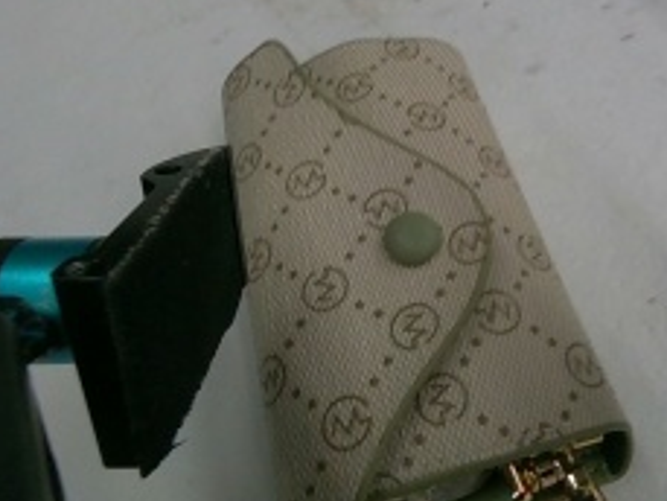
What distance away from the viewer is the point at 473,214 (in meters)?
0.108

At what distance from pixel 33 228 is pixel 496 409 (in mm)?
120

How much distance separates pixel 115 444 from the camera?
8.1 centimetres

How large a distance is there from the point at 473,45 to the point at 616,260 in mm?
78

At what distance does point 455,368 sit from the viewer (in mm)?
99

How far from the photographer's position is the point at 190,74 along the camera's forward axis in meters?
0.184

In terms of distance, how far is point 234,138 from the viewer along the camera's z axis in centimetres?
13.9

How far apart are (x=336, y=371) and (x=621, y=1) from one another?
15.4 cm

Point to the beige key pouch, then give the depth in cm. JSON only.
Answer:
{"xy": [403, 307], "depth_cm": 10.3}

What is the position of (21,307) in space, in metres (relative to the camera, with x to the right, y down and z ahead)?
(-0.037, 0.007, 0.083)

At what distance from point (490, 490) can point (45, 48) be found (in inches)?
6.97

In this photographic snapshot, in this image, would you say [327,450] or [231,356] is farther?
[231,356]

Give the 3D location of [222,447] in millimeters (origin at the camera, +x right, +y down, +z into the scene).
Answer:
(-20, 37, 127)

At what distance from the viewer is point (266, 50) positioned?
0.463ft

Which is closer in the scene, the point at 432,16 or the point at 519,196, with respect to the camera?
the point at 519,196

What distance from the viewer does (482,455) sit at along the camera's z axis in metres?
0.095

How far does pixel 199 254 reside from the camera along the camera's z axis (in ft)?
0.318

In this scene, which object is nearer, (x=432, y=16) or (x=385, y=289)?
(x=385, y=289)
